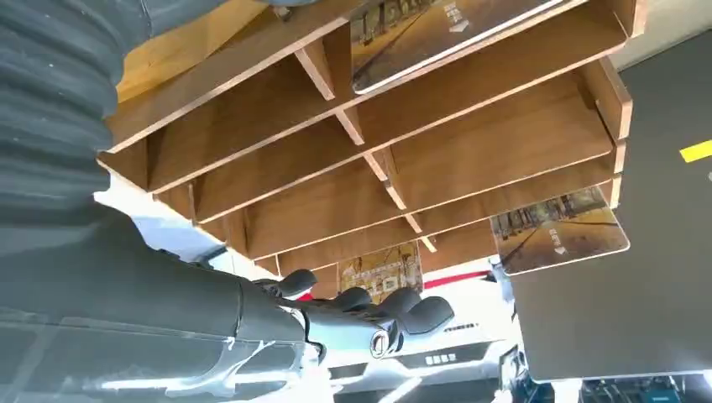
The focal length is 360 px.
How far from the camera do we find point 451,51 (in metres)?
0.076

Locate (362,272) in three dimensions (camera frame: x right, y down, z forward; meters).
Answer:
(0.003, 0.040, 0.210)

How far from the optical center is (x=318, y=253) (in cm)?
23.0

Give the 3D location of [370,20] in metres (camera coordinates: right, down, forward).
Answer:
(0.004, -0.050, 0.099)

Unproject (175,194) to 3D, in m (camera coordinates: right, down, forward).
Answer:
(-0.090, -0.005, 0.180)

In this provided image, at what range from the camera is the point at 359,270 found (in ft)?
0.695

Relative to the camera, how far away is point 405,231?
203 mm

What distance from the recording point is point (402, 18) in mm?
92

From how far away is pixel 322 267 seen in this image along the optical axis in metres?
0.229

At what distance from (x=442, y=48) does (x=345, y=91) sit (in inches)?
2.28

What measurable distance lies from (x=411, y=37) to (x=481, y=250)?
0.151 metres

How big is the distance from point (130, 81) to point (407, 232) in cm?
14.6

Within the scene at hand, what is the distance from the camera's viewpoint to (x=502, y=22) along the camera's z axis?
0.237ft

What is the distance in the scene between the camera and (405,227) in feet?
0.669

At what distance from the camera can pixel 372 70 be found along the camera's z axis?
8.4 centimetres
